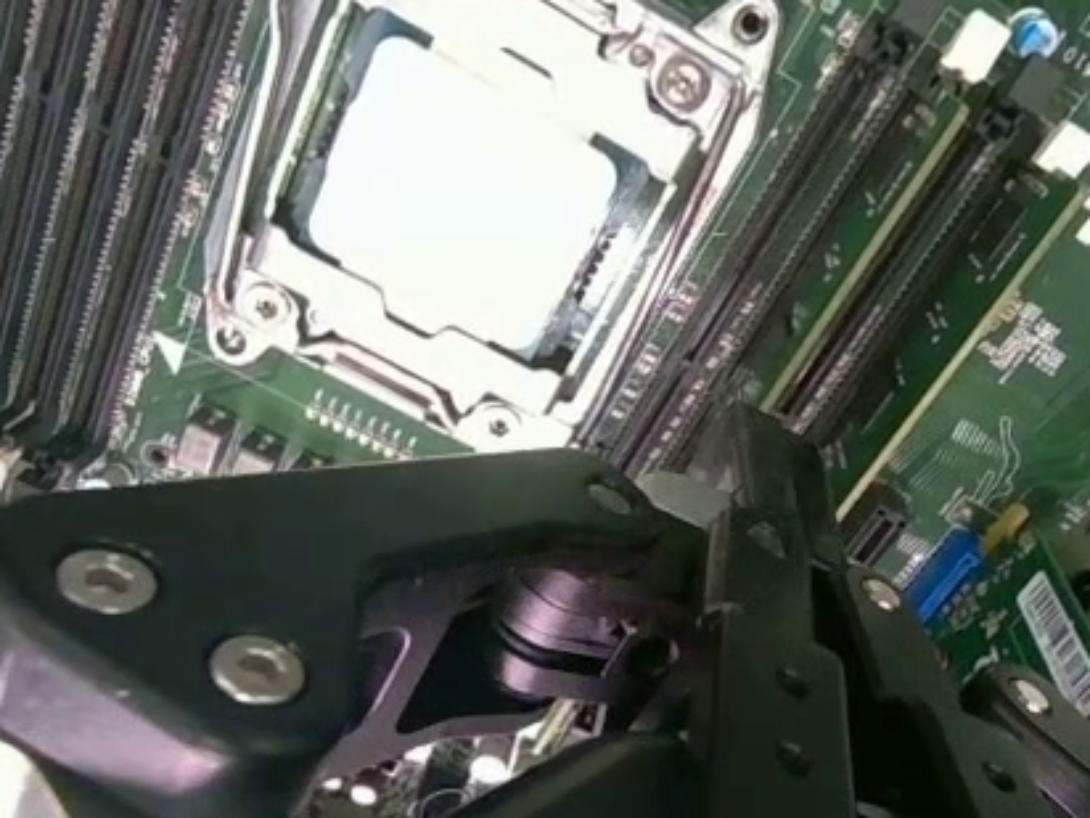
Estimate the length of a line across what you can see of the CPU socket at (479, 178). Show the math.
Physical span ~ 7.1 cm
Opposite edges: (282, 118), (692, 243)
Span in pixels = sqrt((692 - 282)**2 + (243 - 118)**2) = 429 px
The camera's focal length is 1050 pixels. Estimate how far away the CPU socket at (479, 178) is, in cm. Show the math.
Depth = focal length * physical span / span in pixels = 1050 * 7.1 / 429 = 17.4 cm
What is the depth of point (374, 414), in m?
0.203
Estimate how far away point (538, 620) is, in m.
0.114
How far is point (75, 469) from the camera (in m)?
0.202
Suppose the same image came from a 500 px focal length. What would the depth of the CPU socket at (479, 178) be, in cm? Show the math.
Depth = focal length * physical span / span in pixels = 500 * 7.1 / 429 = 8.3 cm
